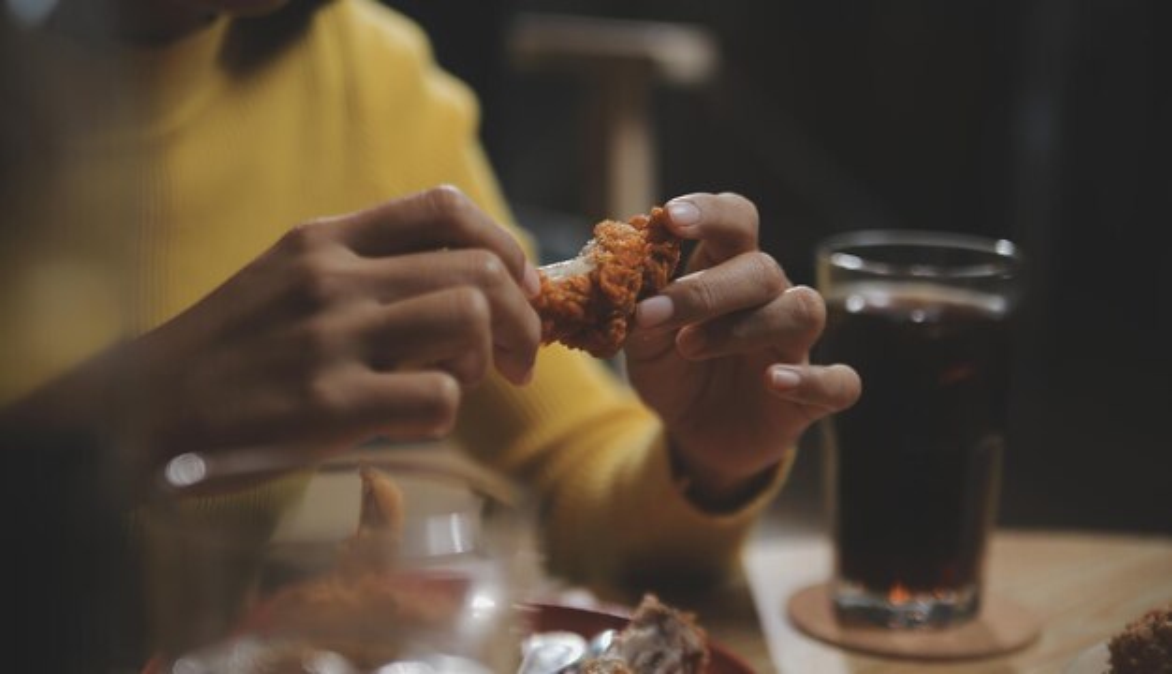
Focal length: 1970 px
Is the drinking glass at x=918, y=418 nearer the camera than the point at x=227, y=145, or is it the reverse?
drinking glass at x=918, y=418
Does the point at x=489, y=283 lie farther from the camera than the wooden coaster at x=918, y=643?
No.
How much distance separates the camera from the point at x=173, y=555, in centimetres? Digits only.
47.3
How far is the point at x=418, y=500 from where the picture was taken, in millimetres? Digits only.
484
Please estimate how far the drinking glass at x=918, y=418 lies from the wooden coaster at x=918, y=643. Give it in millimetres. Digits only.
85
